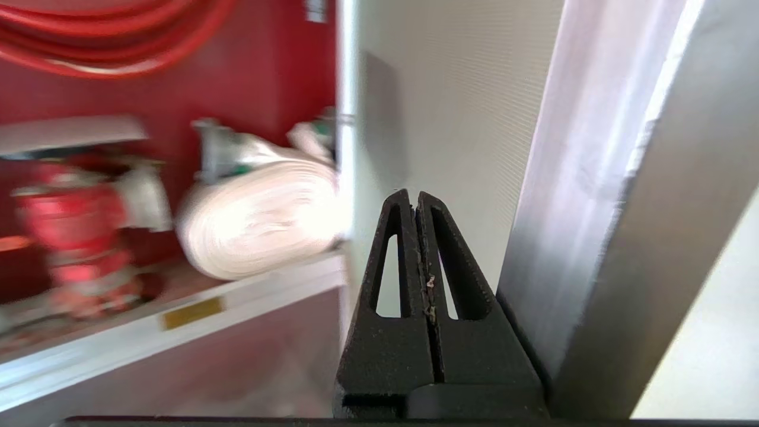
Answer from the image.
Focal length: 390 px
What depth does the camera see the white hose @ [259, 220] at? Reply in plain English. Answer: The z-distance from the camera to the white hose @ [259, 220] is 66.5 cm.
